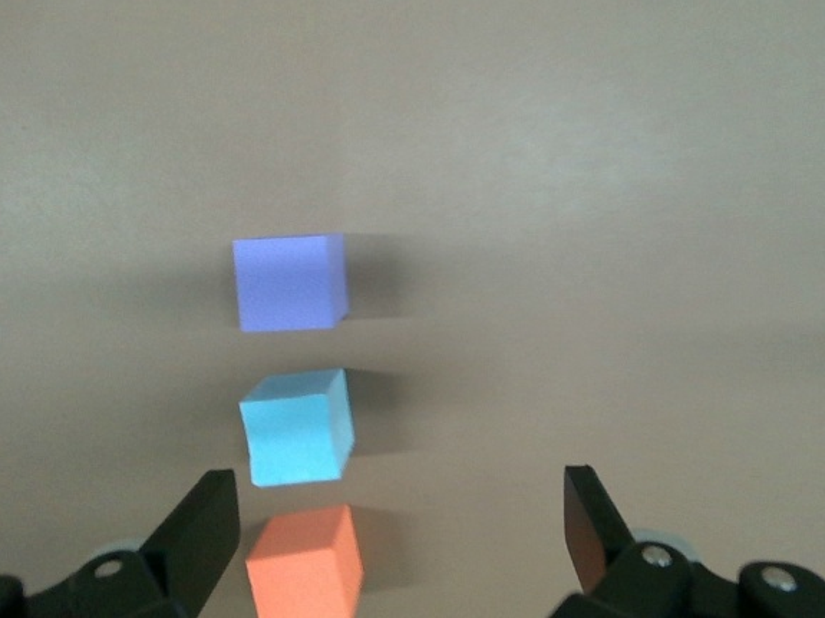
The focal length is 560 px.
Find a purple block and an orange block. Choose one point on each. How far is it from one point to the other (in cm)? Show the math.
Purple block: at (289, 280), depth ≈ 35.1 cm
Orange block: at (307, 567), depth ≈ 37.9 cm
Offset in the image plane ≈ 19.8 cm
Depth offset = 37.9 − 35.1 = 2.8 cm
Total distance = √(offset in the image plane² + depth offset²) = √(19.8² + 2.8²) = 20.0 cm
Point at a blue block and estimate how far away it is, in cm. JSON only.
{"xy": [299, 425], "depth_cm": 36.5}
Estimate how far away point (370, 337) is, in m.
0.417
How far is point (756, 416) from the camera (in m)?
0.421
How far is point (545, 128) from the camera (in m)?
0.396
